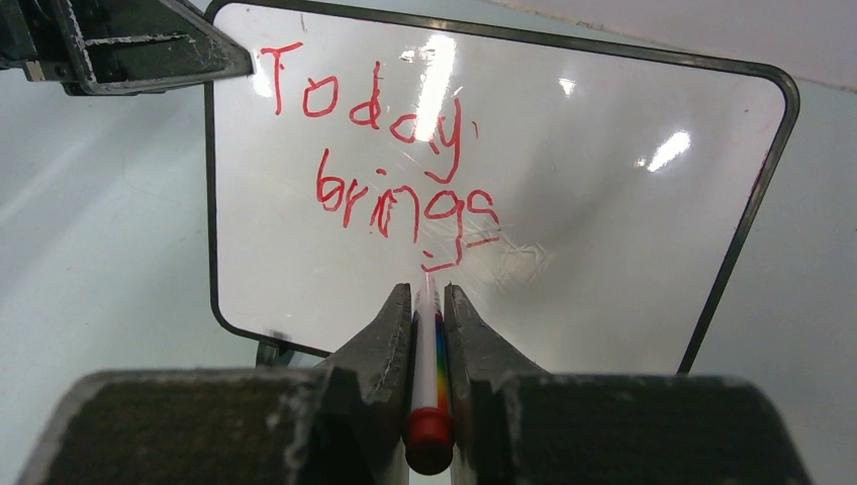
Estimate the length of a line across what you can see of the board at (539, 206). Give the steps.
Physical size ≈ 29.7 cm
Edge pixels: (208, 163), (746, 234)
Apparent size = √((746 - 208)² + (234 - 163)²) = 543 px
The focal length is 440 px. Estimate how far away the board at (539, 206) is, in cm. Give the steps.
Distance = focal length × physical size / apparent size = 440 × 29.7 / 543 = 24.1 cm
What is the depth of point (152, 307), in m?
0.330
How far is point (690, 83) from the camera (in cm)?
19.9
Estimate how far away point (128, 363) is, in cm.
30.8
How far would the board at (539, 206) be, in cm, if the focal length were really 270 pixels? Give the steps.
Distance = focal length × physical size / apparent size = 270 × 29.7 / 543 = 14.8 cm
